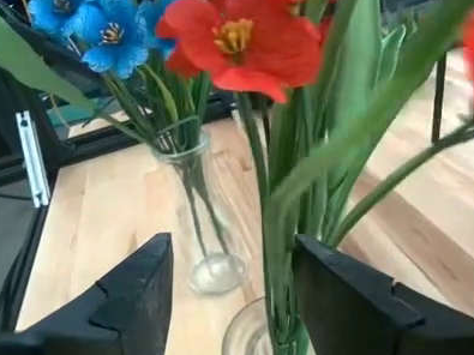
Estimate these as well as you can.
From the fingertips, the distance to the vase located at (x=211, y=245) comes to 9.8 inches.
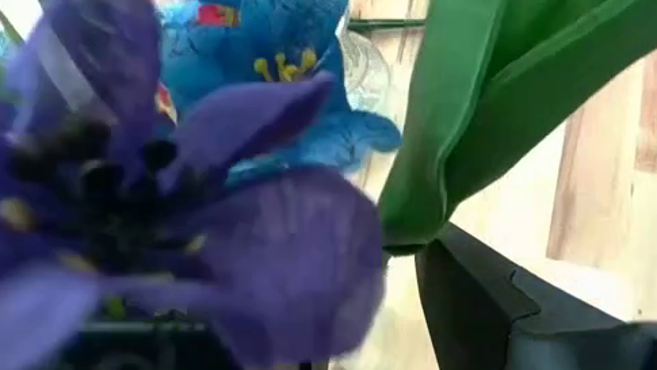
From the fingertips, the distance to the thin green flower stem located at (x=358, y=25) comes to 11.1 inches.
